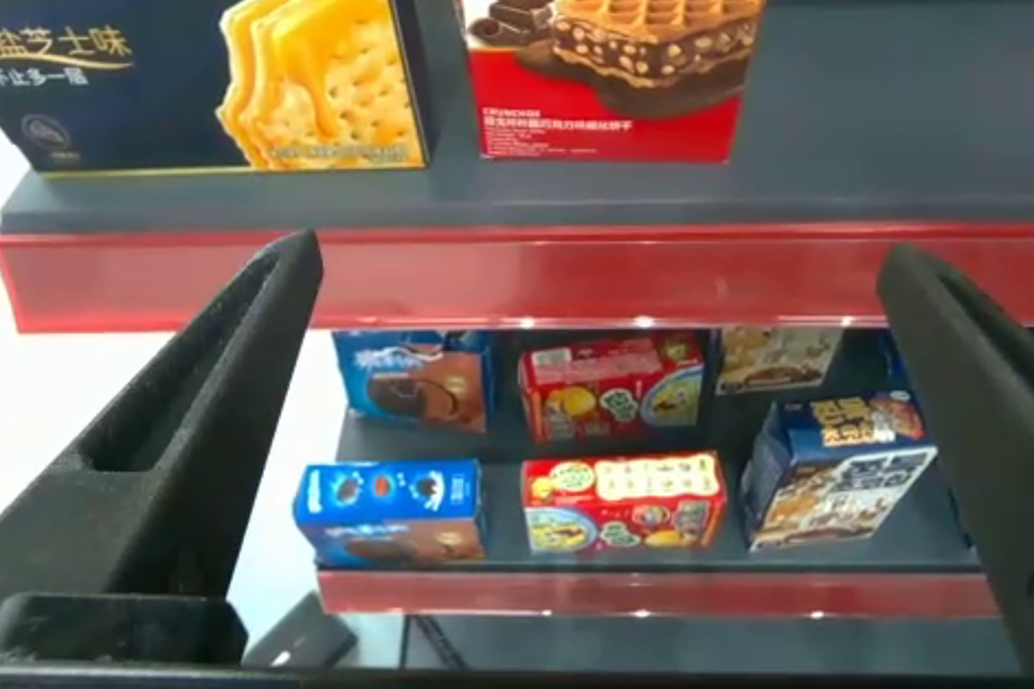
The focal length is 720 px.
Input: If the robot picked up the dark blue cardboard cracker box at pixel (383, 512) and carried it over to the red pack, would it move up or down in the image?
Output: up
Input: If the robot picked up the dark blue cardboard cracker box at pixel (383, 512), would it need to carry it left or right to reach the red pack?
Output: right
